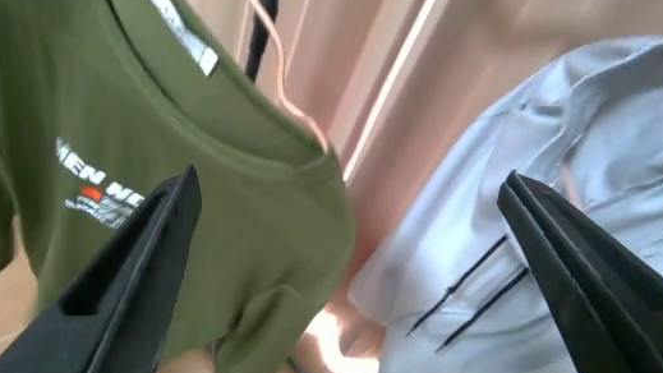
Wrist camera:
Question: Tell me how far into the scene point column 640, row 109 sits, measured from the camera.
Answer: 38.5 cm

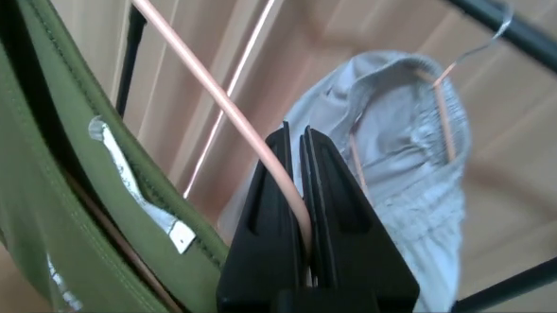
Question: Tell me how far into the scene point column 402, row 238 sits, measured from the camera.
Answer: 27.5 cm

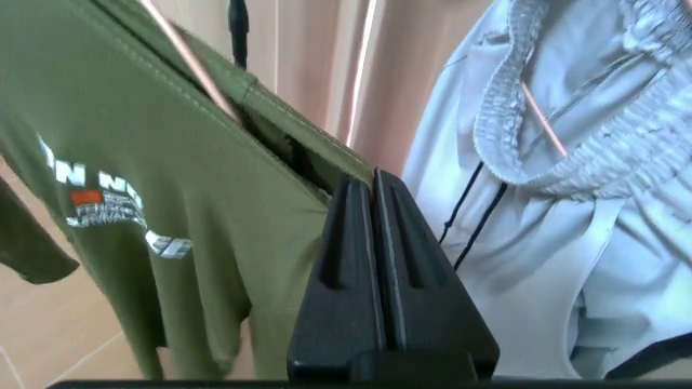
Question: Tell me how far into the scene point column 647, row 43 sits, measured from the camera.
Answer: 24.0 cm

